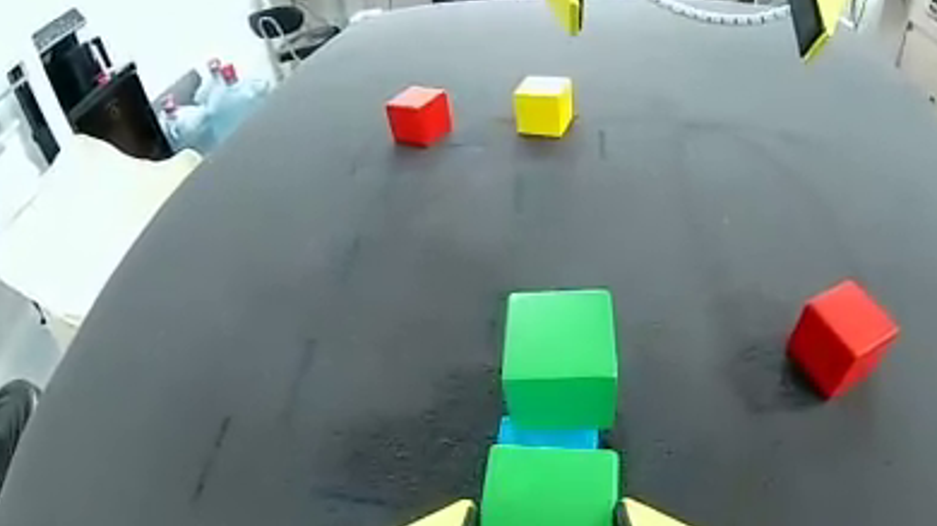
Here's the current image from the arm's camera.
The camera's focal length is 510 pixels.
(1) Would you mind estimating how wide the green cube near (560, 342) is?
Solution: about 0.030 metres
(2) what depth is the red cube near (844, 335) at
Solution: about 0.164 metres
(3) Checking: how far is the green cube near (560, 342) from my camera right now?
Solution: about 0.136 metres
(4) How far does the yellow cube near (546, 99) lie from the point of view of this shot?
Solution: about 0.296 metres
